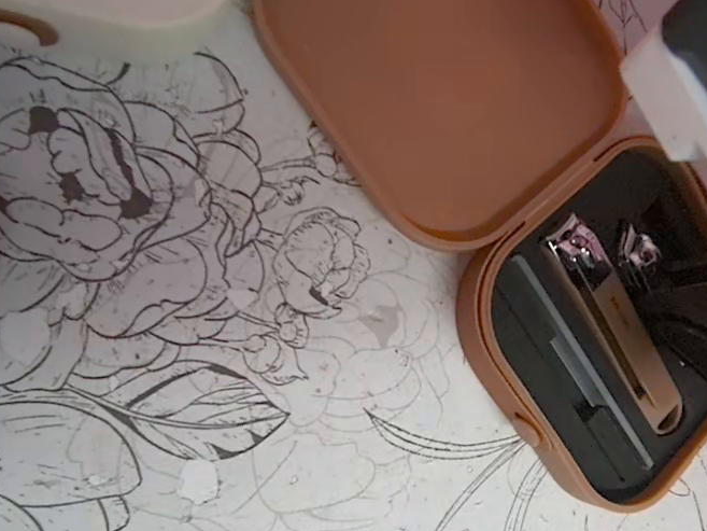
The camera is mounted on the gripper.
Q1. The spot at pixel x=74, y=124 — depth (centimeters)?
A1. Roughly 22.8 centimeters from the viewpoint.

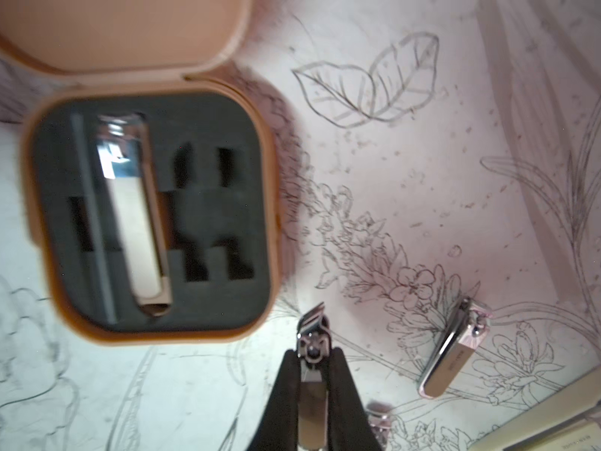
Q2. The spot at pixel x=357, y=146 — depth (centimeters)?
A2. Roughly 11.9 centimeters from the viewpoint.

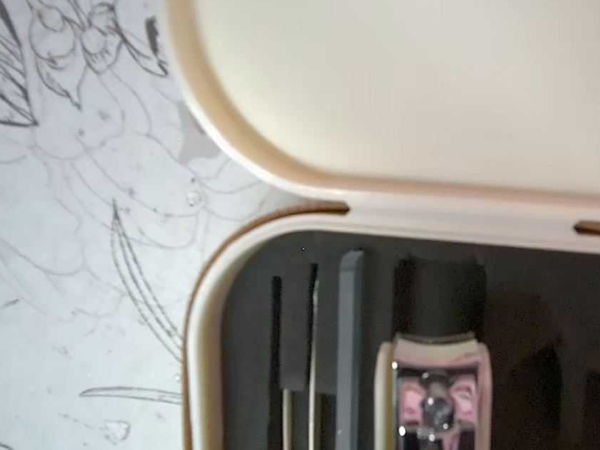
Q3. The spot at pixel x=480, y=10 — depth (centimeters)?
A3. Roughly 7.4 centimeters from the viewpoint.

